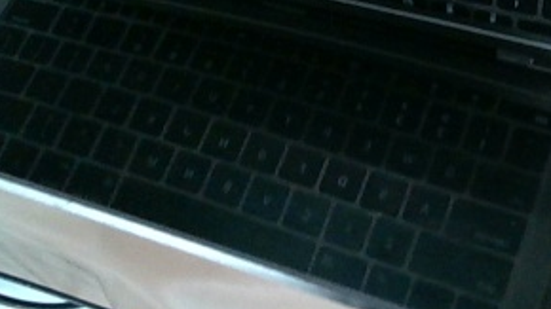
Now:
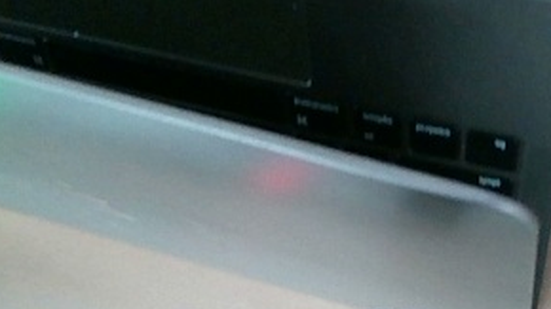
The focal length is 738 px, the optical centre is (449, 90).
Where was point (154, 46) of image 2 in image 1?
out of view
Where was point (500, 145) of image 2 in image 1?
out of view
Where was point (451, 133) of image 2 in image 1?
out of view
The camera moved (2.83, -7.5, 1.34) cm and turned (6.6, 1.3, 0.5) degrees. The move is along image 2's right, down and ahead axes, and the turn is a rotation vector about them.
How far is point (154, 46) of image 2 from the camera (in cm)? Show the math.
In image 1: out of view, so can't triangulate
Depth by eye ≈ 24.9 cm
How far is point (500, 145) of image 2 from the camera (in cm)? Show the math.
In image 1: out of view, so can't triangulate
Depth by eye ≈ 23.3 cm
